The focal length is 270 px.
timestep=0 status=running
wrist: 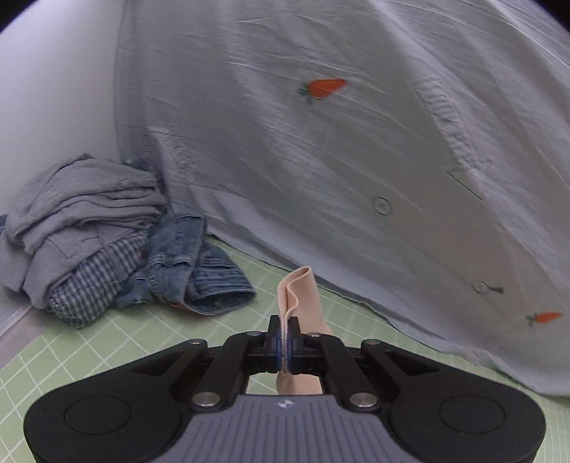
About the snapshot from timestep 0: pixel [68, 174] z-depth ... 30.6 cm
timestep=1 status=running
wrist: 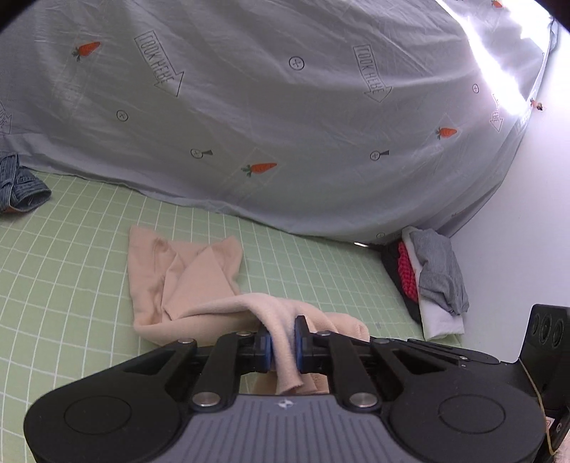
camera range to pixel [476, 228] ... 77.8 cm
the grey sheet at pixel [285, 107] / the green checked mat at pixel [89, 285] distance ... 47.3 cm
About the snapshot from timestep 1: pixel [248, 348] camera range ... 10.0 cm
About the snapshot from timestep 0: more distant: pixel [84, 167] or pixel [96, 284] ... Pixel [84, 167]
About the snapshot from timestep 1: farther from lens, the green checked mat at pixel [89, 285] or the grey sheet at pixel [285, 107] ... The grey sheet
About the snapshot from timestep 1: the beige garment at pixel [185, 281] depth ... 39.3 cm
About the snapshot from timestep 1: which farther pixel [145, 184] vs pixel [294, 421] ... Pixel [145, 184]
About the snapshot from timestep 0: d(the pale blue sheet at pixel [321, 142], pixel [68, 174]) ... 40.1 cm
